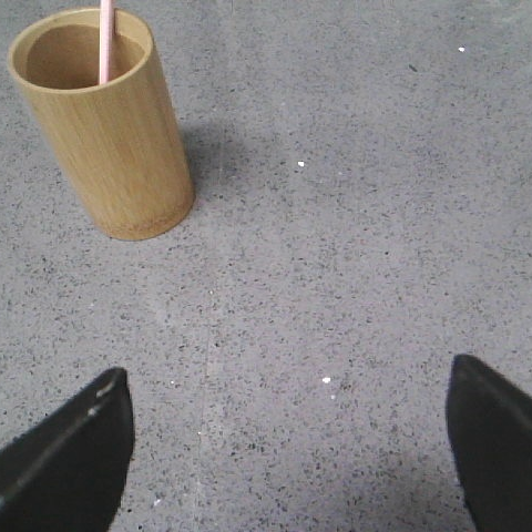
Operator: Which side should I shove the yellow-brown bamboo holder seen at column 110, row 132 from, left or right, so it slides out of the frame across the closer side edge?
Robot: Right
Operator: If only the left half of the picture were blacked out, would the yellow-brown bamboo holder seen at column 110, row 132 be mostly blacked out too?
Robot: Yes
